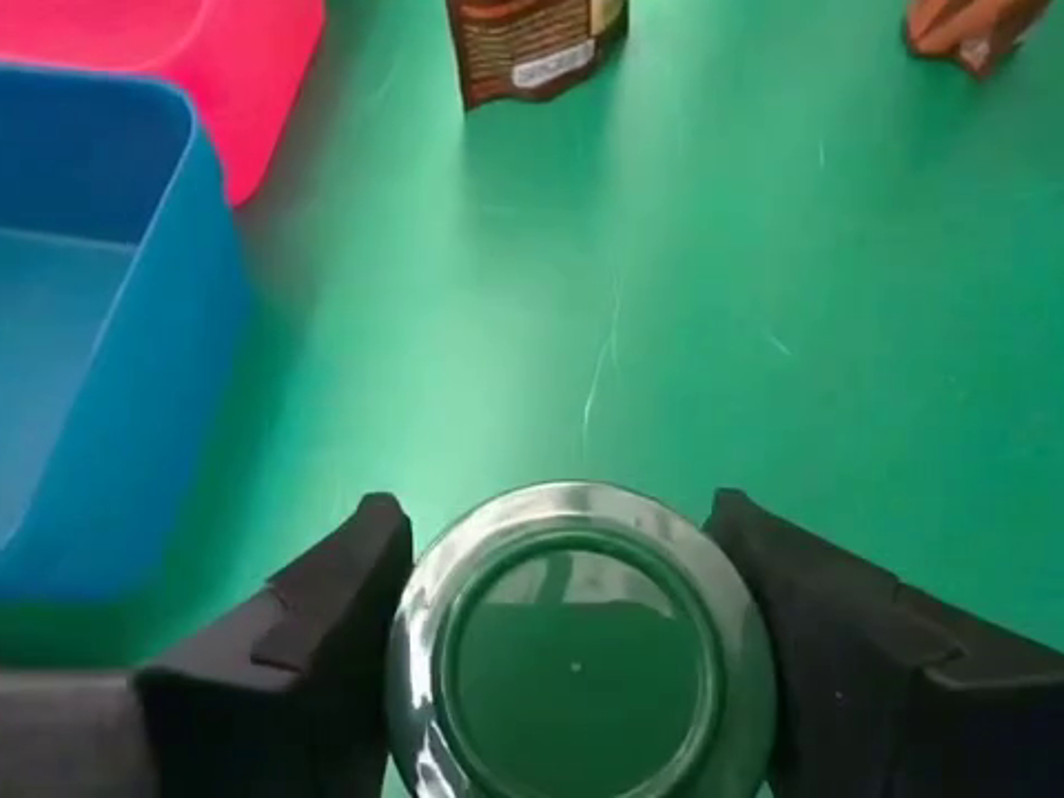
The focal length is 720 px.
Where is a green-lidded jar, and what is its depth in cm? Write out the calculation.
Pixel: (581, 683)
Endpoints: (391, 640), (765, 640)
Apparent size = 765 - 391 = 374 px
Physical size: about 3.7 cm
Depth = focal length * physical size / apparent size = 720 * 3.7 / 374 = 7.1 cm
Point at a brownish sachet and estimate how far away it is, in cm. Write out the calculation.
Pixel: (533, 43)
Endpoints: (457, 55), (608, 55)
Apparent size = 608 - 457 = 151 px
Physical size: about 5.0 cm
Depth = focal length * physical size / apparent size = 720 * 5.0 / 151 = 23.8 cm
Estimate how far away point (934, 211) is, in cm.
21.2
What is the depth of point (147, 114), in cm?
17.2
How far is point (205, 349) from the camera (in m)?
0.189
